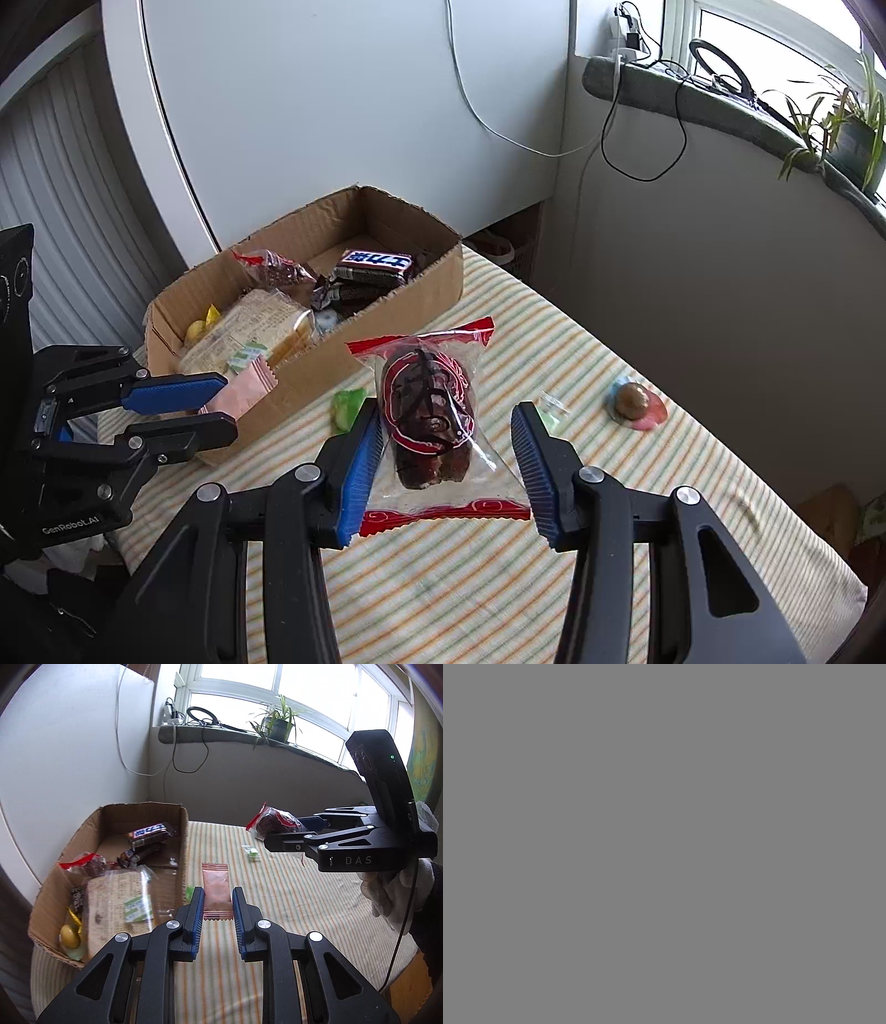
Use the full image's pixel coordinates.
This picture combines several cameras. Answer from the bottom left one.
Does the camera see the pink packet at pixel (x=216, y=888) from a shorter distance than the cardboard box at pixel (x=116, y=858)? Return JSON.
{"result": true}

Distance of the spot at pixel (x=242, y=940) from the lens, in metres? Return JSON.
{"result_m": 0.074}

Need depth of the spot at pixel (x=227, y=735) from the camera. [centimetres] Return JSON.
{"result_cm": 55.8}

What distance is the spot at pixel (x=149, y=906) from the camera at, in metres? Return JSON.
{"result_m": 0.159}

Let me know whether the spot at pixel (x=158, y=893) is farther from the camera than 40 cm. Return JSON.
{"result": false}

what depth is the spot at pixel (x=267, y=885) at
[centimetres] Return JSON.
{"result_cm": 25.6}

